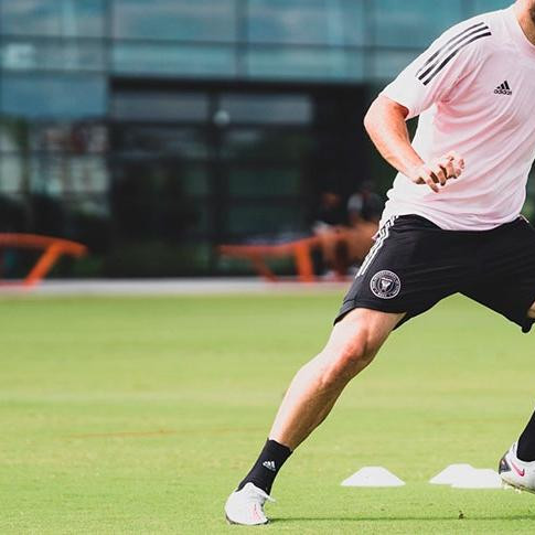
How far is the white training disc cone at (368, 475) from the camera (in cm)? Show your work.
Endpoints: (340, 482), (404, 482)
Physical size ~ 28.2 cm
Size in pixels = 404 - 340 = 64 px
Focal length ~ 3610 px
Depth = focal length * physical size / size in pixels = 3610 * 28.2 / 64 = 1590.7 cm
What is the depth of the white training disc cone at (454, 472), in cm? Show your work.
Endpoints: (434, 484), (469, 464)
Physical size ~ 17.8 cm
Size in pixels = sqrt((469 - 434)**2 + (484 - 464)**2) = 40 px
Depth = focal length * physical size / size in pixels = 3610 * 17.8 / 40 = 1606.5 cm
